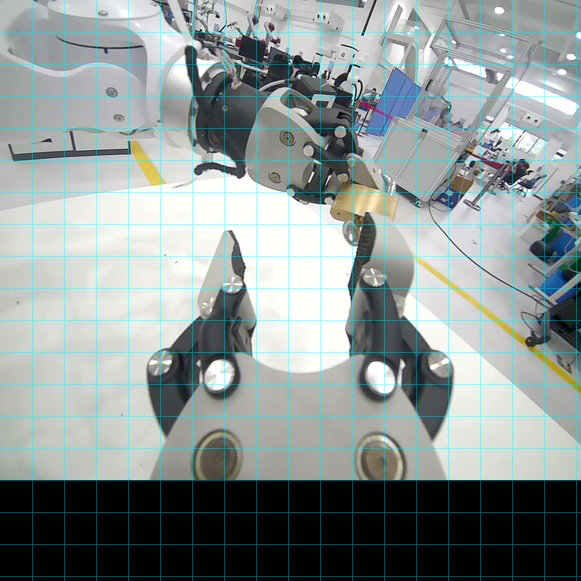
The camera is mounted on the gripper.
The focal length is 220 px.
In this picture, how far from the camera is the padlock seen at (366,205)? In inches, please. Roughly 6.5 inches.
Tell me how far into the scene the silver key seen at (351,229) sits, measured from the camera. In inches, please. Approximately 7.0 inches.
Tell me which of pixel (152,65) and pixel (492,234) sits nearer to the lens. It's pixel (152,65).
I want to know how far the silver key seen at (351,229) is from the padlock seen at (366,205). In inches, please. Close to 0.9 inches.
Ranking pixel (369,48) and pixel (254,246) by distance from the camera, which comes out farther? It would be pixel (369,48).
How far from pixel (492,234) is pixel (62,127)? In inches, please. I get 155.5 inches.
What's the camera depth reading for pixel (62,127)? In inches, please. Roughly 5.6 inches.
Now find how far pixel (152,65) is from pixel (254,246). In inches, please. 12.5 inches or so.
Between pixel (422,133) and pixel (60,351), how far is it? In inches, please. They're about 128.9 inches apart.
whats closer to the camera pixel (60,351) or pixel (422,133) It's pixel (60,351).
